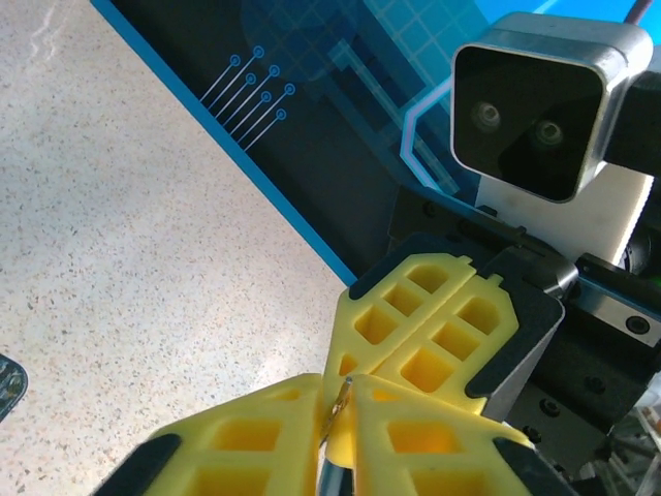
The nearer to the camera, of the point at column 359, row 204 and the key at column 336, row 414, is the key at column 336, row 414.
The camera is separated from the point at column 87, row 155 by 435mm.
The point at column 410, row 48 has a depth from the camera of 587mm.
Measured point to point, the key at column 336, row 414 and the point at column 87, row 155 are 452mm apart.
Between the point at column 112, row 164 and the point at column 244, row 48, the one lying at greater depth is the point at column 244, row 48.
